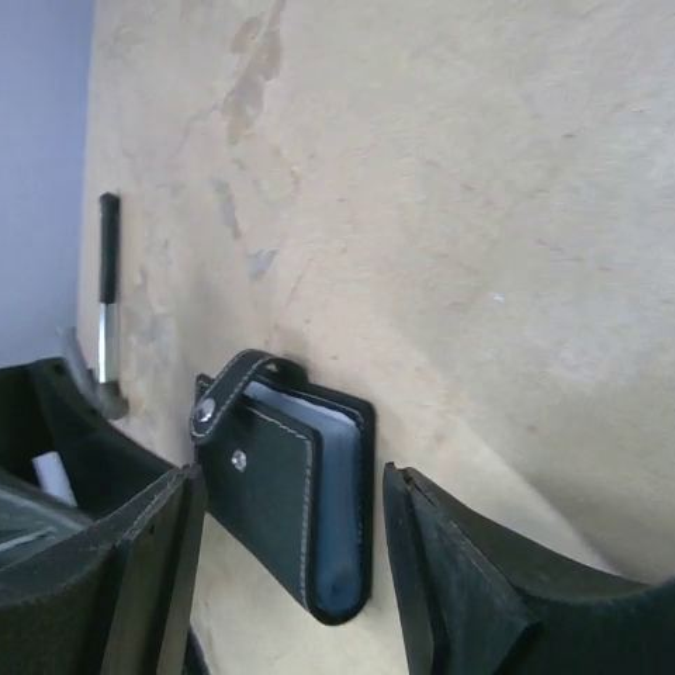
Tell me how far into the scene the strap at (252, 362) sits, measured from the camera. About 23.4 cm.
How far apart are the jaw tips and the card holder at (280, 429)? About 6.7 cm.
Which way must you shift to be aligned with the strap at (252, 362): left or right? Left.
